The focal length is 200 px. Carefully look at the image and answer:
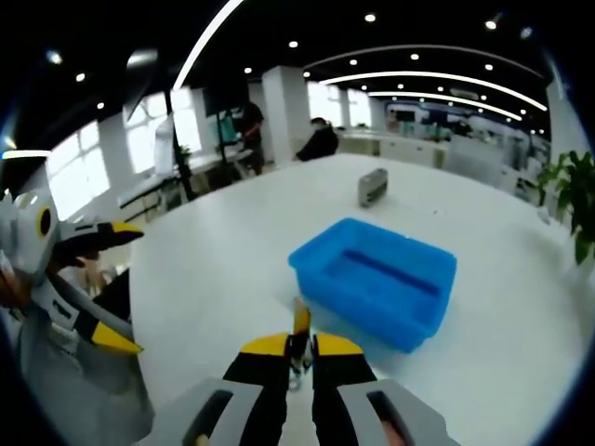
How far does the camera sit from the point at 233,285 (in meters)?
0.26

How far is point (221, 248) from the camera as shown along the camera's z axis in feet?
1.15

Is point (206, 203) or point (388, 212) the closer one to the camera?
point (388, 212)

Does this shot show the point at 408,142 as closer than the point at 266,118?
Yes

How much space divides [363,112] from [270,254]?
20.412ft

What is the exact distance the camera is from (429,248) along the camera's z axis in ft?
0.67

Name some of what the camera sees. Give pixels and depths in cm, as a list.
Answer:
- blue container [376, 275]: 24.7 cm

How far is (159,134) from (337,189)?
0.82 metres

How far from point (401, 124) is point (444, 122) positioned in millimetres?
1187

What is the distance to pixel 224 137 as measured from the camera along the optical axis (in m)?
1.54

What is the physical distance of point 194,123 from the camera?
127.81 inches

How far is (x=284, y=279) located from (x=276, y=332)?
0.278 ft

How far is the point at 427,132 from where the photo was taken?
3.49 m

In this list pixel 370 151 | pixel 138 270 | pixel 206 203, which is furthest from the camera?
pixel 370 151

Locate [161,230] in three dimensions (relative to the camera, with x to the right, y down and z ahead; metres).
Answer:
(-0.398, -0.018, 0.465)

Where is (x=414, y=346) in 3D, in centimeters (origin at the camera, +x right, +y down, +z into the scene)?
(10.6, 10.2, 14.1)

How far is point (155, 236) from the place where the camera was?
43.9 cm

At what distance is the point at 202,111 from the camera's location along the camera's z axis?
323.8 centimetres
